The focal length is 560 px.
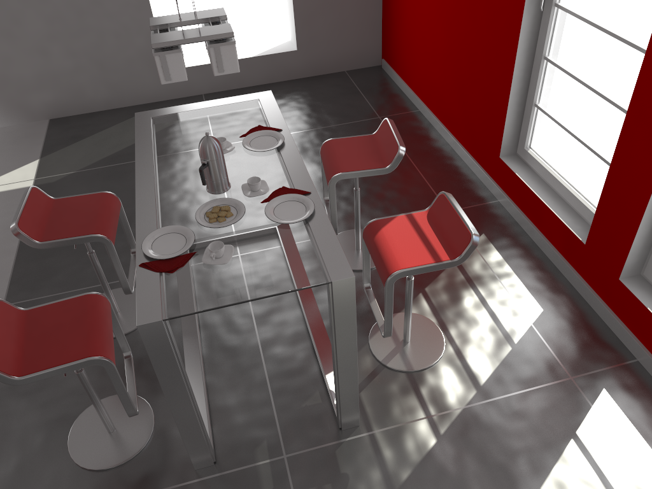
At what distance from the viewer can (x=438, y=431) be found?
270 centimetres

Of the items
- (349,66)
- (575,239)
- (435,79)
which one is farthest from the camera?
(349,66)

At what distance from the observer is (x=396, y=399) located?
2.85 metres

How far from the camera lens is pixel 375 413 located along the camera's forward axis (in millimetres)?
2793

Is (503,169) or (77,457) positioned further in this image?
(503,169)

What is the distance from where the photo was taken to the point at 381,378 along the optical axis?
2951 millimetres

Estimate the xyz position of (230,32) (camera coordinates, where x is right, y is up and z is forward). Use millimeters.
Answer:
(-352, 778, 2075)

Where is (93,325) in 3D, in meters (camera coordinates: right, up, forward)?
(-0.97, -0.34, 2.35)

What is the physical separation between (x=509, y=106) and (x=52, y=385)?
3222mm

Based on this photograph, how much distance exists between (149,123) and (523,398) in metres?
2.45

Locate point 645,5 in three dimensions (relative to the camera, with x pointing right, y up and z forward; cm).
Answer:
(147, 110, 260)

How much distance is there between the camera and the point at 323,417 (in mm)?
2794

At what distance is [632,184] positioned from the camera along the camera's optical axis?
2.74 metres

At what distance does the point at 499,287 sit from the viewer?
3407 millimetres

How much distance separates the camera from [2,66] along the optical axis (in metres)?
5.08

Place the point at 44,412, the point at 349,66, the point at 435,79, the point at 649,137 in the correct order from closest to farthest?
1. the point at 649,137
2. the point at 44,412
3. the point at 435,79
4. the point at 349,66

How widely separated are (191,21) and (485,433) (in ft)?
7.33

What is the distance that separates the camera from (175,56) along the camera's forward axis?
207 centimetres

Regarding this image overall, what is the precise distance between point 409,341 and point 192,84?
3.75 metres

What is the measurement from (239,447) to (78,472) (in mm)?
751

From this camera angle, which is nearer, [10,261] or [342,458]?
[342,458]

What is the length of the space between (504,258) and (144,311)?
7.83 feet
